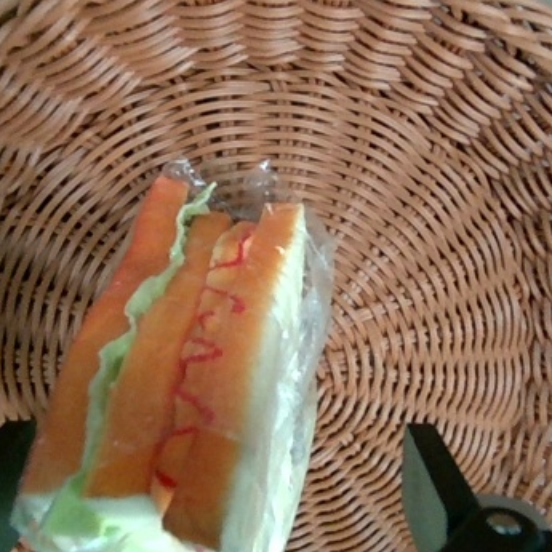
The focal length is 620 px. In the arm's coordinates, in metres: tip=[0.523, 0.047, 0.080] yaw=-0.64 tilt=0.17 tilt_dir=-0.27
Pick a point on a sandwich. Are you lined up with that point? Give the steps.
Sandwich: at (180, 389)
Going straight down, the gripper lands at: (225, 435)
Gap right in the picture ≈ -0.012 m
Gap up in the picture ≈ 0.024 m
Picture right, in the arm's axes = (cos(yaw), sin(yaw)) = (cos(-0.64), sin(-0.64)) = (0.802, -0.597)
Picture up, in the arm's axes = (-sin(yaw), cos(yaw)) = (0.597, 0.802)
Move = gap right · picture right + gap up · picture up = -0.012 · (0.802, -0.597) + 0.024 · (0.597, 0.802) = (0.005, 0.026) m
Goal = tip + move = (0.523, 0.047) + (0.005, 0.026) = (0.528, 0.073) m
Length of the move = √(0.005² + 0.026²) = 0.026 m
Lined up (within 0.02 m)? 0.026 ≥ 0.02, so no
